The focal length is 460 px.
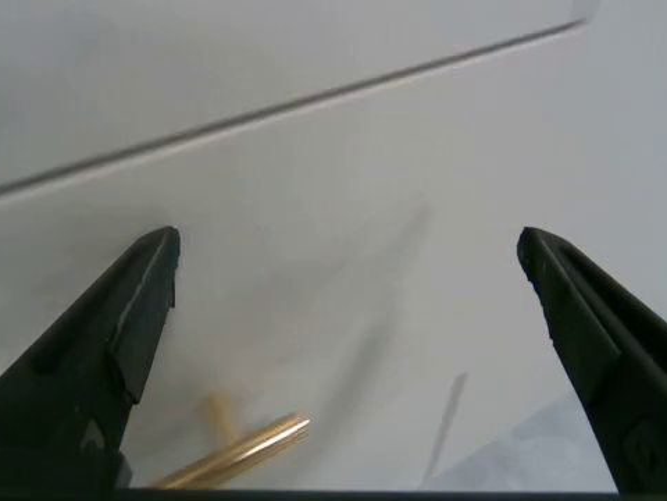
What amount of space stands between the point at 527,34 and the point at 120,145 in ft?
0.555

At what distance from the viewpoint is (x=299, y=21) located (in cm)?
13.8

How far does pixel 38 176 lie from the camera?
0.123m

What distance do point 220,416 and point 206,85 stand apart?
166 mm

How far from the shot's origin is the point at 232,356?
0.212m

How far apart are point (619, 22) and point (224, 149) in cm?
20.5

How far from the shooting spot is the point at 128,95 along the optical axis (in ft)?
0.406

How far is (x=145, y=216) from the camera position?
147mm

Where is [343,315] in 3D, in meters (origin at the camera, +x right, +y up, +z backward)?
(0.005, -0.034, -0.243)

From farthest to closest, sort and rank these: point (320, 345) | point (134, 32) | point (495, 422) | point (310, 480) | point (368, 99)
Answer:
point (495, 422) > point (310, 480) > point (320, 345) > point (368, 99) > point (134, 32)

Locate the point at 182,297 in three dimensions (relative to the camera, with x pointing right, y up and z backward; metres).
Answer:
(-0.059, -0.018, -0.175)

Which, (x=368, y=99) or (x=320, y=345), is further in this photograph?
(x=320, y=345)

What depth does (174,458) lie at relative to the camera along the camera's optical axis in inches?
9.21

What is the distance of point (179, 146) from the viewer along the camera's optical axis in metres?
0.140

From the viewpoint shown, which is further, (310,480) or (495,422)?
(495,422)

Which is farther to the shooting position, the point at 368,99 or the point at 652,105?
the point at 652,105

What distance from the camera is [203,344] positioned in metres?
0.197

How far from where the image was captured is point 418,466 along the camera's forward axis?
484 mm

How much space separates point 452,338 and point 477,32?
0.713 ft

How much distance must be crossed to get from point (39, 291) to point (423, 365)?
25.9 cm

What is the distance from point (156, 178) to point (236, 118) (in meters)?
0.032

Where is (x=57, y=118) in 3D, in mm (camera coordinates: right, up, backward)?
(-73, 35, -118)

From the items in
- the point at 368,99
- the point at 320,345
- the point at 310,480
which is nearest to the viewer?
the point at 368,99
